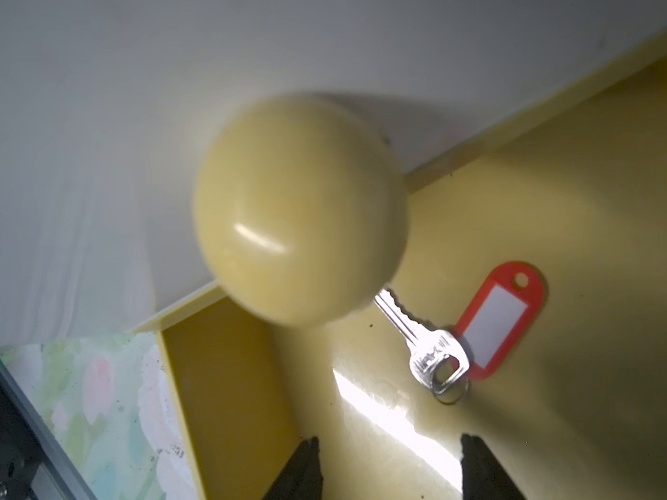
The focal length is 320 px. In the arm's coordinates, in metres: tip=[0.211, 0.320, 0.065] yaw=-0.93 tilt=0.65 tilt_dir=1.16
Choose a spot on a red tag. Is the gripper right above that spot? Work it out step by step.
Red tag: pixel (507, 303)
Where the gripper would land: (423, 401)
Error right in the picture ≈ 0.035 m
Error up in the picture ≈ 0.040 m
Picture right, in the arm's axes = (cos(yaw), sin(yaw)) = (cos(-0.93), sin(-0.93)) = (0.598, -0.802)
Picture up, in the arm's axes = (-sin(yaw), cos(yaw)) = (0.802, 0.598)
Move = error right × picture right + error up × picture up = 0.035 × (0.598, -0.802) + 0.040 × (0.802, 0.598) = (0.053, -0.004) m
Goal = tip + move = (0.211, 0.320) + (0.053, -0.004) = (0.264, 0.316) m
Length of the move = √(0.053² + (-0.004)²) = 0.053 m
Lined up (within 0.02 m)? 0.053 ≥ 0.02, so no
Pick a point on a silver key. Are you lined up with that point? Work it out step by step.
Silver key: pixel (433, 347)
Where the gripper would land: (423, 401)
Error right in the picture ≈ 0.005 m
Error up in the picture ≈ 0.023 m
Picture right, in the arm's axes = (cos(yaw), sin(yaw)) = (cos(-0.93), sin(-0.93)) = (0.598, -0.802)
Picture up, in the arm's axes = (-sin(yaw), cos(yaw)) = (0.802, 0.598)
Move = error right × picture right + error up × picture up = 0.005 × (0.598, -0.802) + 0.023 × (0.802, 0.598) = (0.021, 0.010) m
Goal = tip + move = (0.211, 0.320) + (0.021, 0.010) = (0.232, 0.330) m
Length of the move = √(0.021² + 0.010²) = 0.023 m
Lined up (within 0.02 m)? 0.023 ≥ 0.02, so no
